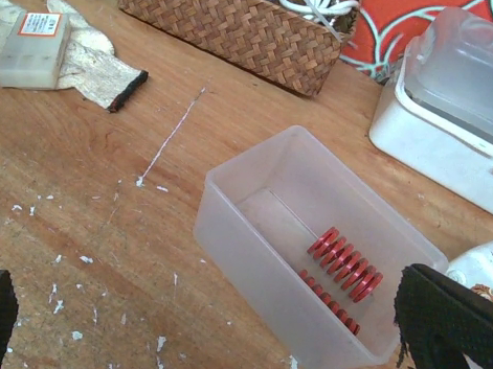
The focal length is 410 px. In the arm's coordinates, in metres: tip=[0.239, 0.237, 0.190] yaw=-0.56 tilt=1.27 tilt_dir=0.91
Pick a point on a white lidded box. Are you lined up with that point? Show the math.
White lidded box: at (477, 106)
Where the gripper would land if lowered straight down: below the picture
Offset right in the picture ~ 0.287 m
Offset up in the picture ~ 0.250 m
Picture right, in the arm's axes = (cos(yaw), sin(yaw)) = (cos(-0.56), sin(-0.56)) = (0.847, -0.531)
Picture up, in the arm's axes = (-sin(yaw), cos(yaw)) = (0.531, 0.847)
Move = offset right * picture right + offset up * picture up = 0.287 * (0.847, -0.531) + 0.250 * (0.531, 0.847) = (0.376, 0.059) m
Target = tip + move = (0.239, 0.237) + (0.376, 0.059) = (0.615, 0.296) m
Distance to move = sqrt(0.376**2 + 0.059**2) = 0.381 m
Lined up (within 0.02 m)? 0.381 >= 0.02, so no
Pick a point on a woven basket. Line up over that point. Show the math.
Woven basket: at (225, 12)
Where the gripper would land if lowered straight down: below the picture
Offset right in the picture ~ 0.054 m
Offset up in the picture ~ 0.362 m
Picture right, in the arm's axes = (cos(yaw), sin(yaw)) = (cos(-0.56), sin(-0.56)) = (0.847, -0.531)
Picture up, in the arm's axes = (-sin(yaw), cos(yaw)) = (0.531, 0.847)
Move = offset right * picture right + offset up * picture up = 0.054 * (0.847, -0.531) + 0.362 * (0.531, 0.847) = (0.238, 0.278) m
Target = tip + move = (0.239, 0.237) + (0.238, 0.278) = (0.477, 0.515) m
Distance to move = sqrt(0.238**2 + 0.278**2) = 0.366 m
Lined up to begin with (within 0.02 m)? 0.366 >= 0.02, so no
